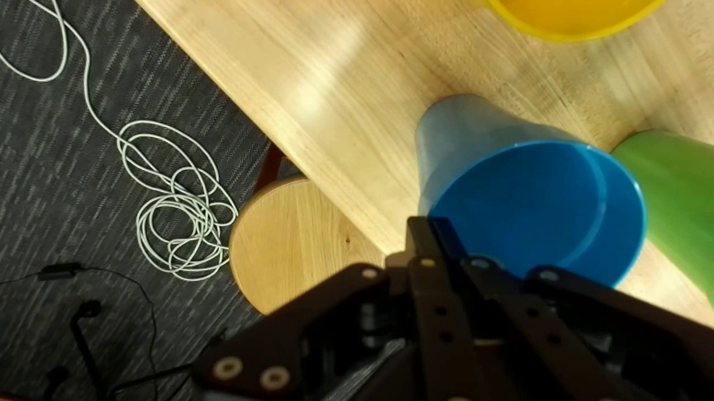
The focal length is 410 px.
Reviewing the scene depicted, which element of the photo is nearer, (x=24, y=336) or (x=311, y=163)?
(x=311, y=163)

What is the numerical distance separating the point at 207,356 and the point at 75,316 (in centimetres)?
185.5

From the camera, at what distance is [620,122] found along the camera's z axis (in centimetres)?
30.0

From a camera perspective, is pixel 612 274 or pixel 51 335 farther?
pixel 51 335

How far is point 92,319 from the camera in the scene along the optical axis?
165.8 centimetres

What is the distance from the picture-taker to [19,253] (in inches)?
60.28

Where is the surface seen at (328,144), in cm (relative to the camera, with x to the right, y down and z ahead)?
(-2.2, -4.3, 31.1)

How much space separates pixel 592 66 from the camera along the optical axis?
0.930 ft

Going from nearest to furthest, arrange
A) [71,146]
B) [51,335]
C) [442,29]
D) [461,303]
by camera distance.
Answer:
[461,303], [442,29], [71,146], [51,335]

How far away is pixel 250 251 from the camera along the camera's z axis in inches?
28.44

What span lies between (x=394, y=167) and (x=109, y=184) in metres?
1.40

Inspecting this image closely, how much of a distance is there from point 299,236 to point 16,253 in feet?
4.73

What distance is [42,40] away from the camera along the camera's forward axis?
121.2 centimetres

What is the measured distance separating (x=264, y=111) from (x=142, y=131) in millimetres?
1209

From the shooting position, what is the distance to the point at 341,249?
0.72 meters

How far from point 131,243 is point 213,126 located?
1.889 feet

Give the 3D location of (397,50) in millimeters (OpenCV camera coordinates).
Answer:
(27, -103, 280)

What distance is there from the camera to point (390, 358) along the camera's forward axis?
90 mm

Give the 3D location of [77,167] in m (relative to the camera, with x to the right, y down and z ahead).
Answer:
(-0.945, -0.110, 1.381)

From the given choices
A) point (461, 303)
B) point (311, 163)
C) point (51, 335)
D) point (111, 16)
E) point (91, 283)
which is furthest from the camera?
point (51, 335)

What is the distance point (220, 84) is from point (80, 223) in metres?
1.49

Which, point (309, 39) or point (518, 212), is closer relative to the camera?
point (518, 212)

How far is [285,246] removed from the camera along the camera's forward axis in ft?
2.35
